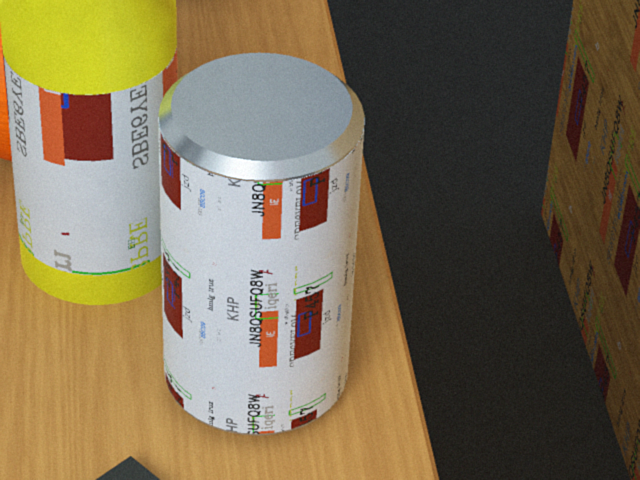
Question: Let me check the distance from the spot at pixel (109, 192) to the can near (258, 240).
(1) 7.0 in
(2) 3.8 in
(3) 1.1 in
(4) 2.1 in
Answer: (2)

Question: From the spot at pixel (419, 334), how far is the spot at pixel (269, 135)?
(1) 98.9 in
(2) 45.7 in
(3) 214.0 in
Answer: (2)

Question: How far is the can near (258, 240) from me, looking through this camera?
(1) 4.5 in
(2) 13.4 in
(3) 7.8 in
(4) 23.2 in
Answer: (4)

Question: Distance of the spot at pixel (180, 193) from the lens?
(1) 11.5 in
(2) 5.6 in
(3) 23.3 in
Answer: (3)

Question: Between the spot at pixel (15, 12) and the spot at pixel (258, 276), what's the distance?
(1) 5.0 in
(2) 3.4 in
Answer: (1)

Question: Where along the depth axis is the spot at pixel (419, 334), counting from the camera?
(1) 68.2 in
(2) 131.3 in
Answer: (1)

